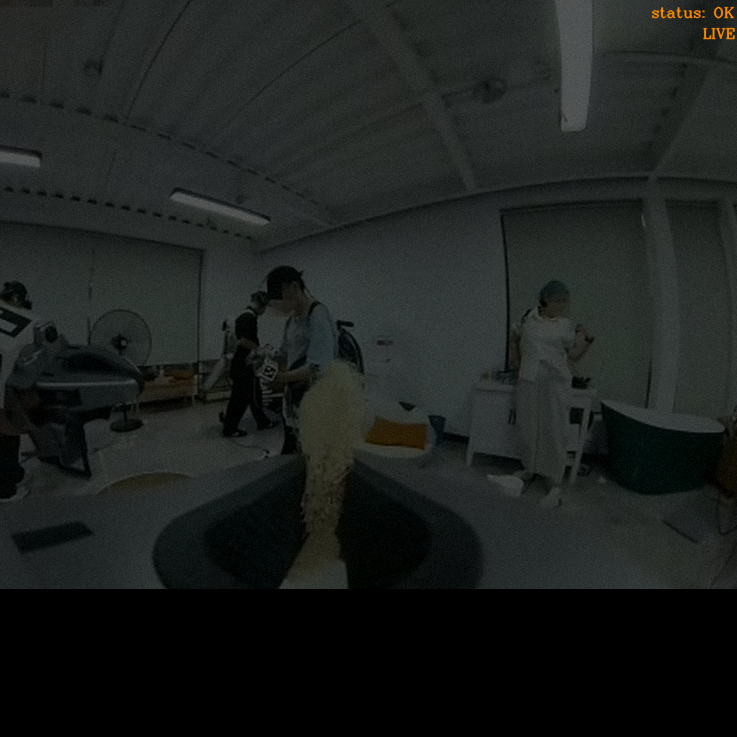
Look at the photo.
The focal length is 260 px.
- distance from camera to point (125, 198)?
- 2.47 m
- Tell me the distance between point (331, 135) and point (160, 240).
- 3.27 m
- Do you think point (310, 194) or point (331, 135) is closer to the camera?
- point (331, 135)
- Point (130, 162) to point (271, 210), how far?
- 1.99 m
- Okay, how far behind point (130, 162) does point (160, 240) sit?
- 1.48 m
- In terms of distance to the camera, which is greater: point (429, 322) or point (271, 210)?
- point (271, 210)
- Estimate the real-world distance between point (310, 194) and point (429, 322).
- 2.20 m
